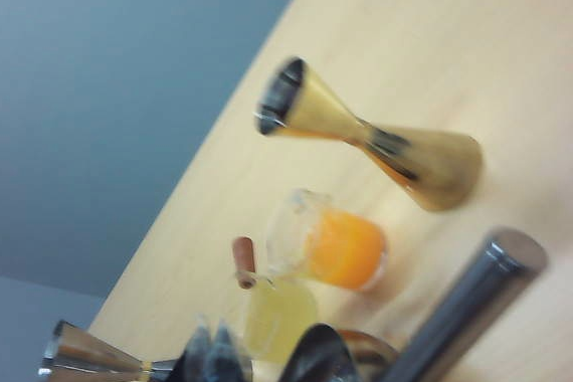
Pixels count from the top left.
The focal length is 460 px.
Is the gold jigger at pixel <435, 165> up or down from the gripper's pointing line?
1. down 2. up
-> 1.
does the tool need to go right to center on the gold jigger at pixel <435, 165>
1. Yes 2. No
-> 1.
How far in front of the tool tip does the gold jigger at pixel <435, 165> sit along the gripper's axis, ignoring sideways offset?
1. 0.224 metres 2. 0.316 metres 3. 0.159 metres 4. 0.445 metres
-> 3.
